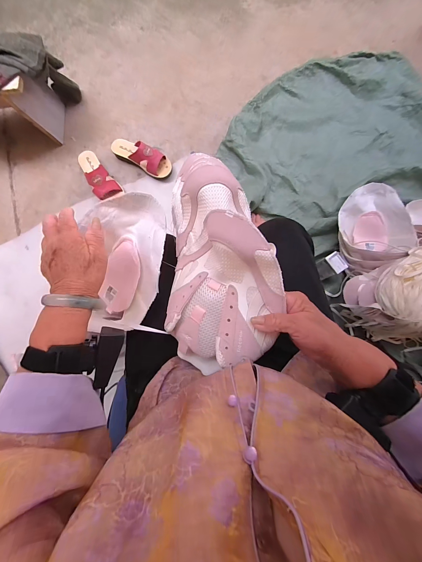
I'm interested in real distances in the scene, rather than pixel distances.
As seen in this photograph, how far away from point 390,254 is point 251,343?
0.574 metres

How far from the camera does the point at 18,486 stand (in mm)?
199

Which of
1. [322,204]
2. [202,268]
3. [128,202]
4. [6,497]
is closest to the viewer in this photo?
[6,497]

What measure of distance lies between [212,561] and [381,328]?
714mm

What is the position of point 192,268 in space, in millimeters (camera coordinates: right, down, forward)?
(-26, -18, 336)

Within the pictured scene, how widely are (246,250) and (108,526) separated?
0.252 m

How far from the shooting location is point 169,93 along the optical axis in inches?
36.51

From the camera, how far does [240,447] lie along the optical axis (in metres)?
0.201

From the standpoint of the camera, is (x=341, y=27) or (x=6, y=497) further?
(x=341, y=27)

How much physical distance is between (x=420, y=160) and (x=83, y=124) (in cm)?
121.4

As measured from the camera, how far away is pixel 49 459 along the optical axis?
0.220 meters

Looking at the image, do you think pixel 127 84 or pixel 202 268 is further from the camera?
pixel 127 84

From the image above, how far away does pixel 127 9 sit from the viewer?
101.0cm

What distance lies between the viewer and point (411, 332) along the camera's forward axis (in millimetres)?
629

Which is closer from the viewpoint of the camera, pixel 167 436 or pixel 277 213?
pixel 167 436

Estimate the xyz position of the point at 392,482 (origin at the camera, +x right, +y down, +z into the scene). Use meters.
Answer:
(0.135, 0.150, 0.181)

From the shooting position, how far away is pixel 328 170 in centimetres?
86.6

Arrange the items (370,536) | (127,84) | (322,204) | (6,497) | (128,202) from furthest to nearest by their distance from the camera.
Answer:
(127,84), (322,204), (128,202), (6,497), (370,536)

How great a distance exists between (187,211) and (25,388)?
0.285m

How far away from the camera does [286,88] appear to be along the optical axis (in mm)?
917

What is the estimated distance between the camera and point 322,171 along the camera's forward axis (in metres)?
0.866

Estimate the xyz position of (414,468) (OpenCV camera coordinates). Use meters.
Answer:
(0.207, 0.191, 0.248)

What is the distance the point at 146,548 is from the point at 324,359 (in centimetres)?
23.4
